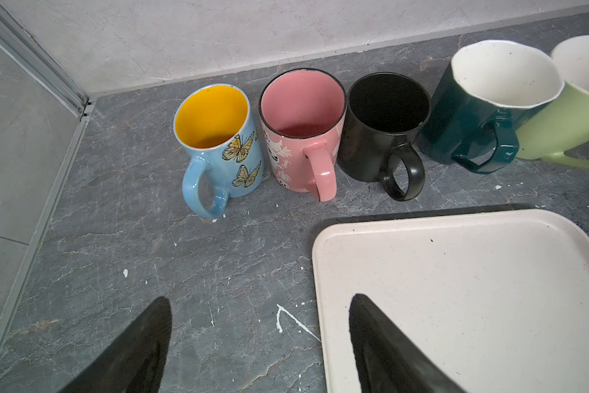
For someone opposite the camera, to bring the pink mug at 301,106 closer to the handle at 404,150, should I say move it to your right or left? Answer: Left.
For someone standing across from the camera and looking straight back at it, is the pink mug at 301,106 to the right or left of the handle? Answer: Right.
